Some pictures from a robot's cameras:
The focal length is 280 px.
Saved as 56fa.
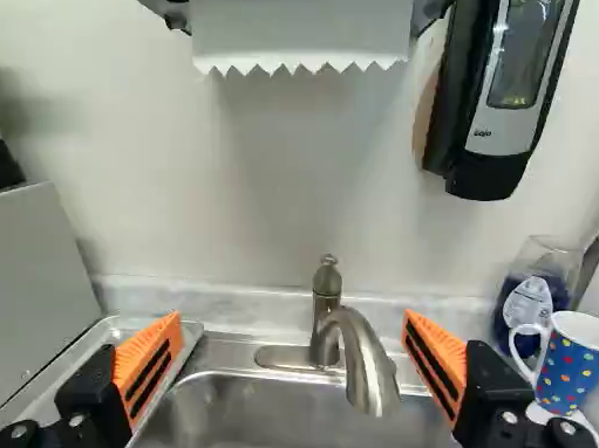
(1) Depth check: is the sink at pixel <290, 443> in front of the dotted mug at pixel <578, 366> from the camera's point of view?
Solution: no
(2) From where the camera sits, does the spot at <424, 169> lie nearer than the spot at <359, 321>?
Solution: no
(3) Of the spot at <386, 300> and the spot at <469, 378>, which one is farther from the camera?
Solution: the spot at <386, 300>
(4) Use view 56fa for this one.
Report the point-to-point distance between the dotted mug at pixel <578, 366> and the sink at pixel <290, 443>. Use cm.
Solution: roughly 44.4 centimeters
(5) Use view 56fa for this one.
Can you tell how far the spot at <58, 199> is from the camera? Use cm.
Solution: roughly 42.7 centimeters
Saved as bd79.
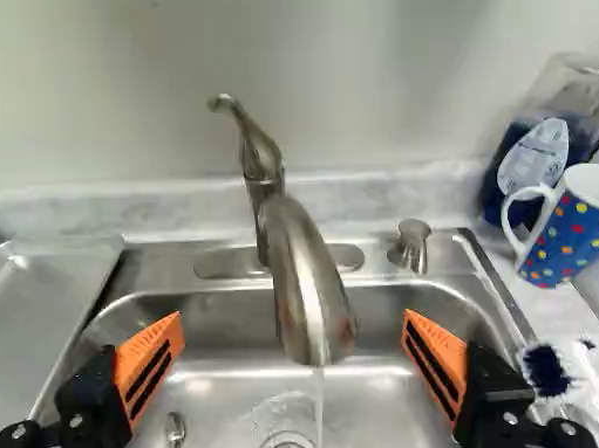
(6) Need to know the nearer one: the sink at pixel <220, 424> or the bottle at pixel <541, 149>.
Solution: the bottle
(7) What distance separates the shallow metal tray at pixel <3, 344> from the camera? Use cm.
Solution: roughly 30.9 centimeters
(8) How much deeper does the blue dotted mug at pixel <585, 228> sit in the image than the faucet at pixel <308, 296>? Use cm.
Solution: roughly 12.7 centimeters
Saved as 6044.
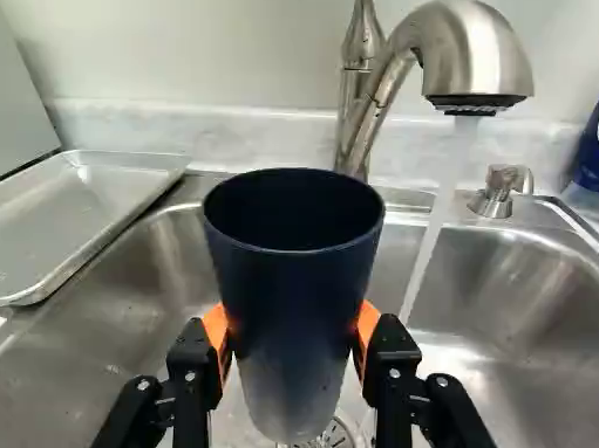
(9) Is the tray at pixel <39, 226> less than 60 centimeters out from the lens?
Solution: yes
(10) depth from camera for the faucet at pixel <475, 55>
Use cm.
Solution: roughly 14.3 centimeters
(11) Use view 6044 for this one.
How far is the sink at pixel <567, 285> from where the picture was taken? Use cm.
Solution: roughly 29.1 centimeters
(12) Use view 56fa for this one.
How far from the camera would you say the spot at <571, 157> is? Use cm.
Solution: roughly 41.4 centimeters
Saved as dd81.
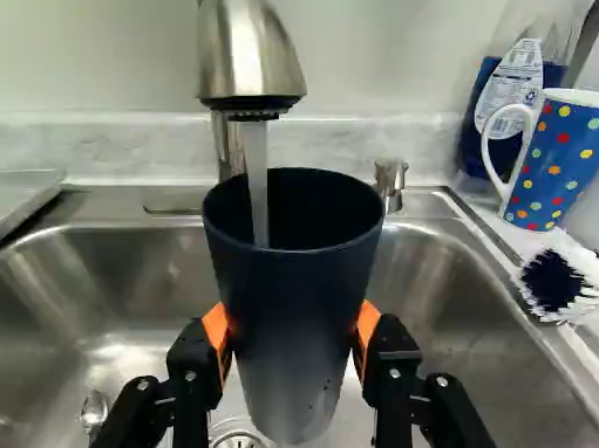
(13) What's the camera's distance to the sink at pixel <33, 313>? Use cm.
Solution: roughly 27.8 centimeters
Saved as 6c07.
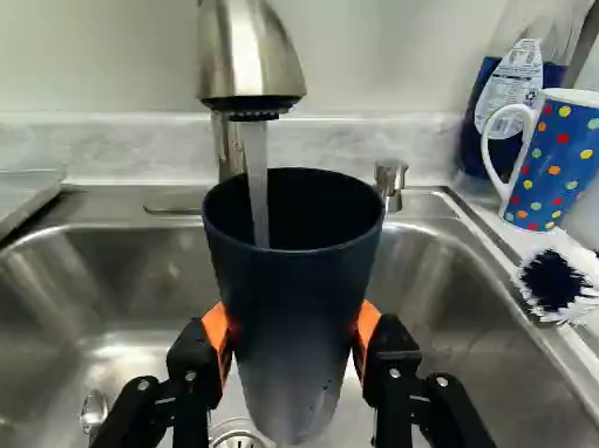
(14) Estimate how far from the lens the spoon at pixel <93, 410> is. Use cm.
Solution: roughly 30.7 centimeters
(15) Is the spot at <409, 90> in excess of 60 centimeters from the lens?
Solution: no
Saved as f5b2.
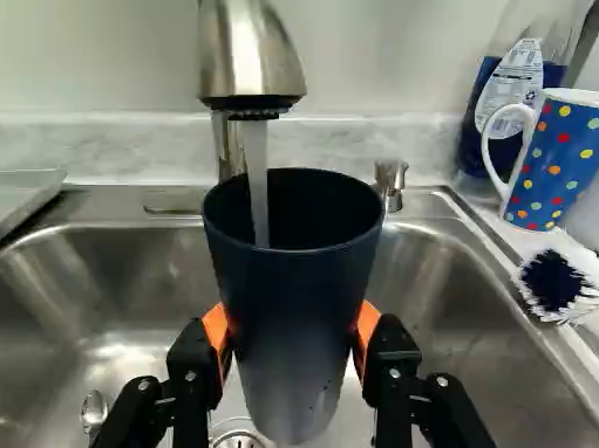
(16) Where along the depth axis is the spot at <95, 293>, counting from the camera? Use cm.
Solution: roughly 34.0 centimeters
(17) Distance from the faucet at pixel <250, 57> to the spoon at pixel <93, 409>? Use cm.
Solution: roughly 42.7 centimeters
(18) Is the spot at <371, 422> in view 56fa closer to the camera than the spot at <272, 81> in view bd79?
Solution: no
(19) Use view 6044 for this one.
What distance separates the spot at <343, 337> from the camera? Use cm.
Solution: roughly 10.9 centimeters
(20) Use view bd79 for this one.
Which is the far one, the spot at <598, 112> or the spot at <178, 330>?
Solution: the spot at <598, 112>
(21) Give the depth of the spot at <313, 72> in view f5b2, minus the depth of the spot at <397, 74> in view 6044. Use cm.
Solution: 14.8 centimeters
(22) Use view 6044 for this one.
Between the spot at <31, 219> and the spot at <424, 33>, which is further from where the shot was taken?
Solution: the spot at <31, 219>
